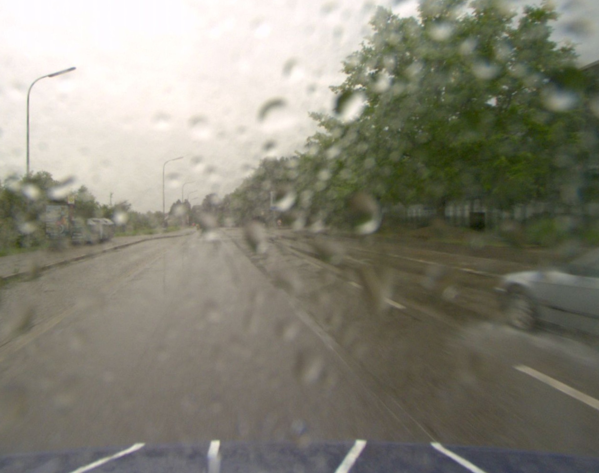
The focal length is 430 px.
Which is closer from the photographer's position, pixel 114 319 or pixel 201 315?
pixel 114 319

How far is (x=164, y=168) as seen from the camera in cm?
4814

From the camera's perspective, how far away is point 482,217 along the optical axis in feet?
112

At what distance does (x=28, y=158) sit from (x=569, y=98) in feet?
90.9

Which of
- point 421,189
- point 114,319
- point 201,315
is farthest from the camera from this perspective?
point 421,189

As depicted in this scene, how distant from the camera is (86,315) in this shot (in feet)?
23.6

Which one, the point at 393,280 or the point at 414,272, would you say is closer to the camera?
the point at 393,280

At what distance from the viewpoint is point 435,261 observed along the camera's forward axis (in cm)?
1667

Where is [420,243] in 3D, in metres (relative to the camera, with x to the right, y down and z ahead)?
(6.14, 0.38, 25.16)

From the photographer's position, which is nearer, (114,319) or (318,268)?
(114,319)

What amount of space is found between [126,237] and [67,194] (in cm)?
650

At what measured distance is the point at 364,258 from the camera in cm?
1789

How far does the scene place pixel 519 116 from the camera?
80.3 feet

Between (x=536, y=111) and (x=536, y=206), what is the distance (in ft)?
36.9

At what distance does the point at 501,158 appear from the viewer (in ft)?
79.6

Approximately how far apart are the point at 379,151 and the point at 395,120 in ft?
7.41

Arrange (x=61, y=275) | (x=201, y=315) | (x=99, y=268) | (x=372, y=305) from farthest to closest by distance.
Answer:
1. (x=99, y=268)
2. (x=61, y=275)
3. (x=372, y=305)
4. (x=201, y=315)

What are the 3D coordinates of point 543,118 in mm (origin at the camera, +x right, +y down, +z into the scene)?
(11789, -5955, 24367)

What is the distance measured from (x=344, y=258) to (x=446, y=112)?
1193cm

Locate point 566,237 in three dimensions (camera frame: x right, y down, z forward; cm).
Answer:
(1110, 2, 2131)

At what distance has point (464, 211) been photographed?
42.5 m

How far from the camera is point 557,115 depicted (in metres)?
24.2

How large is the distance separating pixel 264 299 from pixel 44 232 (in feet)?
71.7
